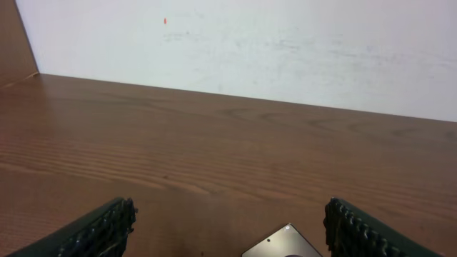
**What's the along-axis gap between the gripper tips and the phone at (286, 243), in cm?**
Around 10.4 cm

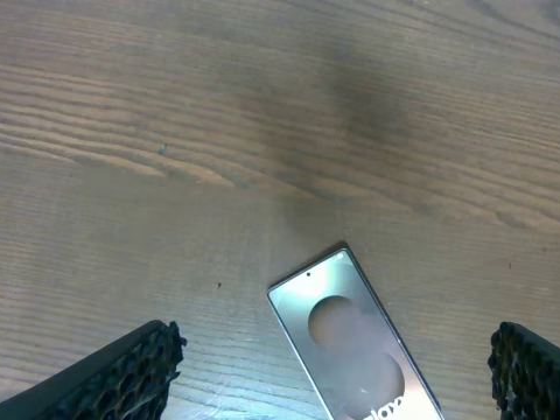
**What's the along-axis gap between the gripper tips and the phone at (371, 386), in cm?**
Around 14.4 cm

